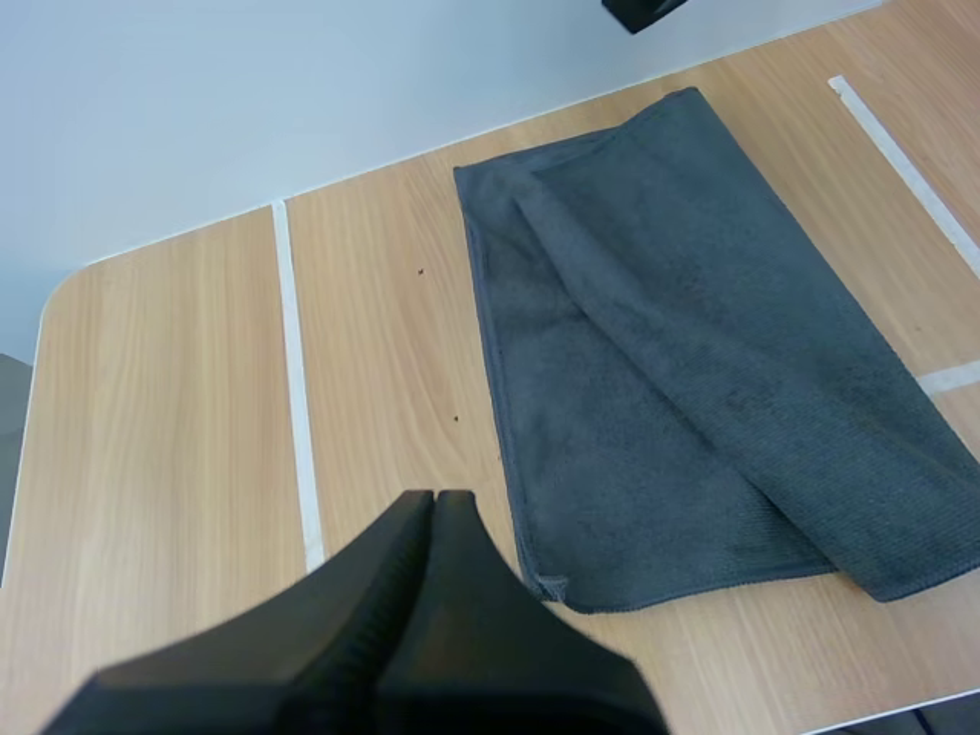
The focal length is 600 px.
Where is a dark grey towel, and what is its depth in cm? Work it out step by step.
Pixel: (712, 424)
Endpoints: (493, 396), (875, 329)
Size in pixels = sqrt((875 - 493)**2 + (396 - 329)**2) = 388 px
True size ~ 23.2 cm
Distance from the camera = focal length * true size / size in pixels = 600 * 23.2 / 388 = 35.9 cm
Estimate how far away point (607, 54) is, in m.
0.451
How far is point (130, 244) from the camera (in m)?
0.503
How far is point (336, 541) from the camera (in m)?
0.365
